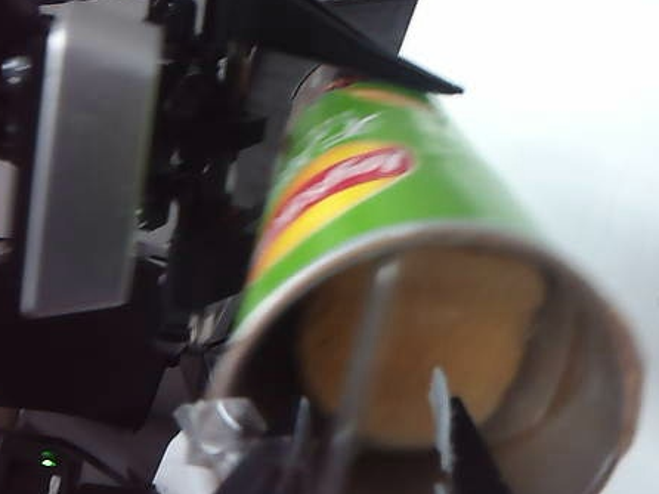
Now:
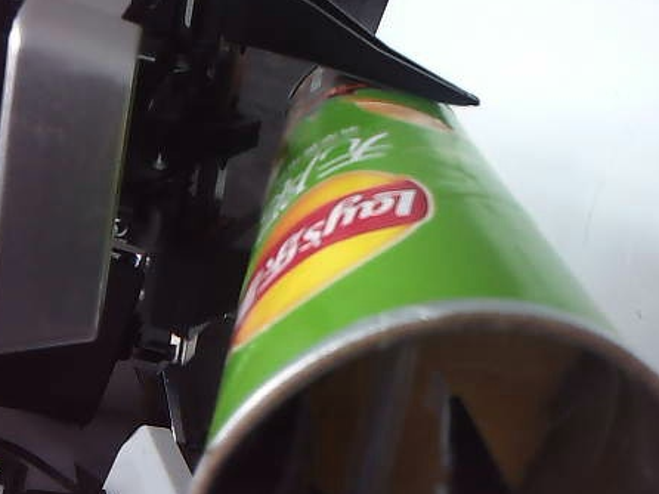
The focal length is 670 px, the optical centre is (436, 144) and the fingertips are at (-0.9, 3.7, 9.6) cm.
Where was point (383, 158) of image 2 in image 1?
[374, 132]
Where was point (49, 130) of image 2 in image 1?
[86, 118]
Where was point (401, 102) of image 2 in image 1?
[391, 92]
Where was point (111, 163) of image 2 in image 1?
[136, 143]
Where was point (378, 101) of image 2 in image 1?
[372, 91]
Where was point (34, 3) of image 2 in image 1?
[73, 8]
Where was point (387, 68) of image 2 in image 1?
[379, 63]
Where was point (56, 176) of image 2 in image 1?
[92, 158]
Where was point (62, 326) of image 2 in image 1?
[96, 289]
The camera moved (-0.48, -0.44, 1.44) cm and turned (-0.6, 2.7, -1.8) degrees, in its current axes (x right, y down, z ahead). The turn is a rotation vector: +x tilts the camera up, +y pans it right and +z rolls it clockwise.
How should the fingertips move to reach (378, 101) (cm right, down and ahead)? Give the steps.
Match in image 1: (372, 91)
Lens distortion: too large to triangulate
Depth by eye ≈ 18.0 cm
Right of the camera = (x - centre x) * depth / focal length = (378 - 436) * 18.0 / 670 = -1.6 cm
Down from the camera = (y - centre y) * depth / focal length = (101 - 144) * 18.0 / 670 = -1.2 cm
From the fingertips = (right, down, depth) - fingertips = (-1.6, -1.2, 18.0) - (-0.9, 3.7, 9.6) = (-0.7, -4.9, 8.4) cm
Is that point where the fingertips would close? no
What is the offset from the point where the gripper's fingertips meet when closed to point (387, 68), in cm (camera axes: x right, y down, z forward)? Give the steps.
Match in image 1: (379, 63)
Lens distortion: too large to triangulate
Depth by eye ≈ 19.8 cm
Right of the camera = (x - centre x) * depth / focal length = (387 - 436) * 19.8 / 670 = -1.4 cm
Down from the camera = (y - centre y) * depth / focal length = (68 - 144) * 19.8 / 670 = -2.2 cm
From the fingertips = (right, down, depth) - fingertips = (-1.4, -2.2, 19.8) - (-0.9, 3.7, 9.6) = (-0.5, -5.9, 10.2) cm
Is that point where the fingertips would close? no
